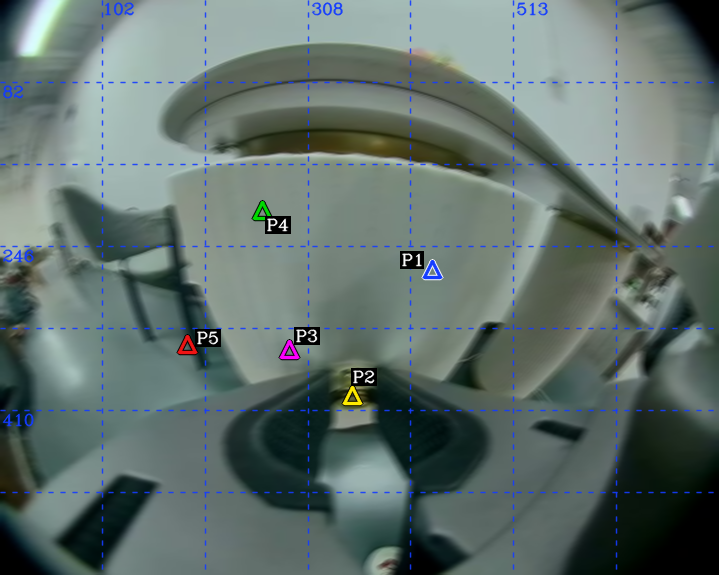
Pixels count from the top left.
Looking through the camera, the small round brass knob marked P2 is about 8.2 centimetres away.
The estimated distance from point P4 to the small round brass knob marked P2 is 8.6 centimetres.
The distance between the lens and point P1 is 6.2 centimetres.
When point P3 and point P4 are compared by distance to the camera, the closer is point P4.
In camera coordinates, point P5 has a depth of 69.8 centimetres.
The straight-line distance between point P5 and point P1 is 112.0 centimetres.
